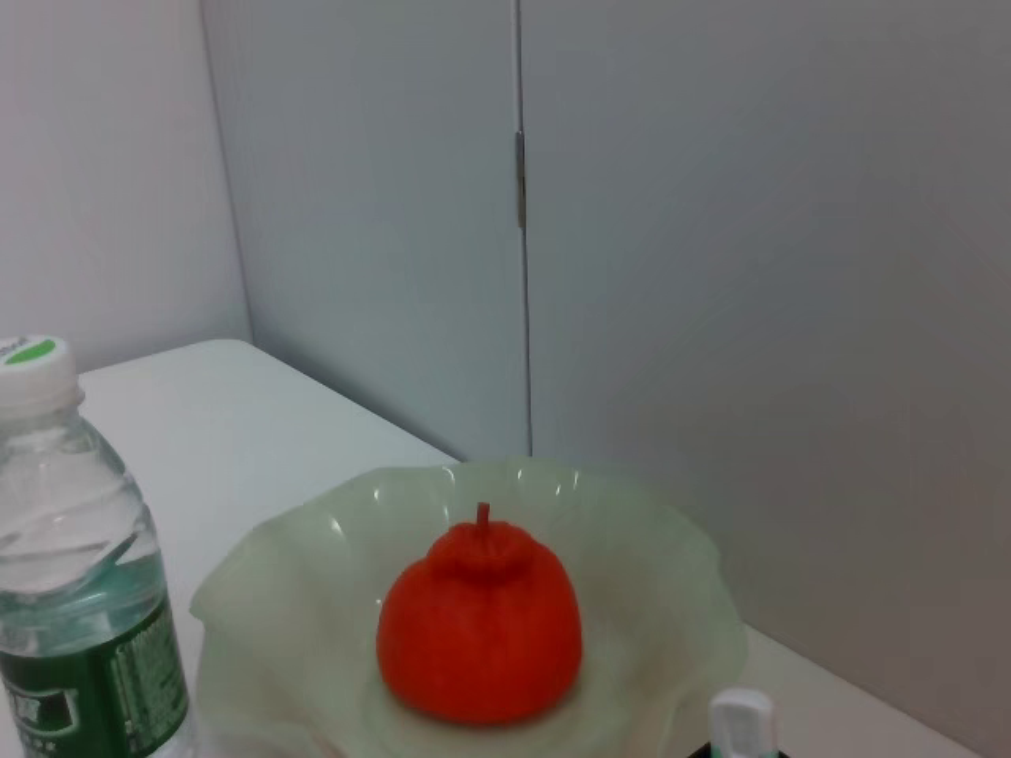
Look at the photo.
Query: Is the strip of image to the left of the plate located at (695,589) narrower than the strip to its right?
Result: no
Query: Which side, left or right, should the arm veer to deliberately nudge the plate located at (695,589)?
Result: right
